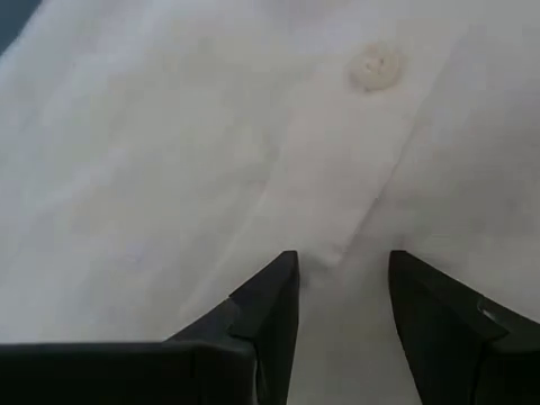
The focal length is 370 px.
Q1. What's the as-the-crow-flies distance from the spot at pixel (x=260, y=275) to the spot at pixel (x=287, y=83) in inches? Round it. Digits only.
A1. 3

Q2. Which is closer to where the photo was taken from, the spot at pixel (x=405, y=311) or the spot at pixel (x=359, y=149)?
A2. spot at pixel (x=405, y=311)

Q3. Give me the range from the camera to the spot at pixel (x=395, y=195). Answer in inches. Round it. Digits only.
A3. 4

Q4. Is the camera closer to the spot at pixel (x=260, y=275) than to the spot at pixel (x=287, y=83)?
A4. Yes

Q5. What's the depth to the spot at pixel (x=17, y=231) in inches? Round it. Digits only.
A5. 6

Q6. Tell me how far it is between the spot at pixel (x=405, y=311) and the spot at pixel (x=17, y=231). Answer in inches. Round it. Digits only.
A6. 6

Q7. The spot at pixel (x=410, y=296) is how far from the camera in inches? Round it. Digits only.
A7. 3

